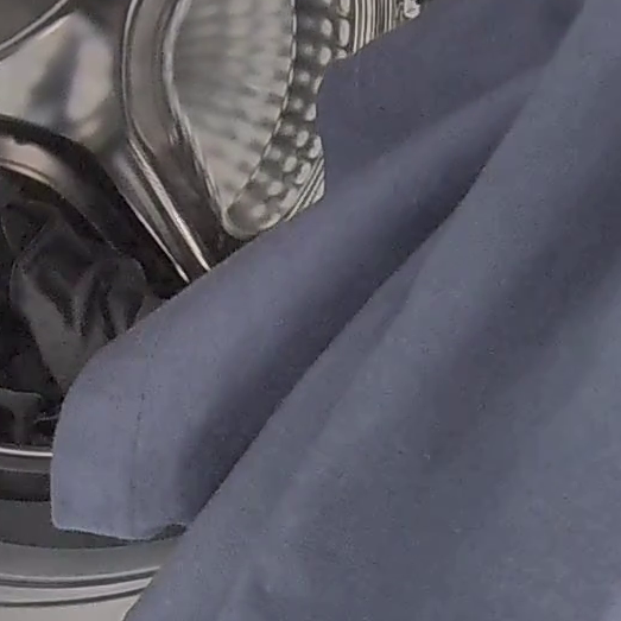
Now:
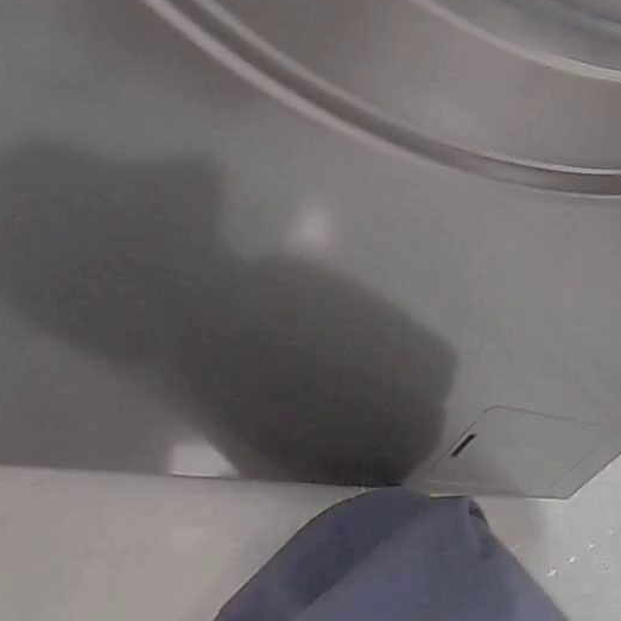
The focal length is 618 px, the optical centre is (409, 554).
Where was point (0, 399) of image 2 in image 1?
out of view
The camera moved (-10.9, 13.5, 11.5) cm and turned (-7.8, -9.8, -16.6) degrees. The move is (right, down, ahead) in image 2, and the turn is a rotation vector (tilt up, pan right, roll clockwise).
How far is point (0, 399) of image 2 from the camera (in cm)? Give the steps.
Match in image 1: out of view, so can't triangulate
Estimated depth ≈ 25.6 cm
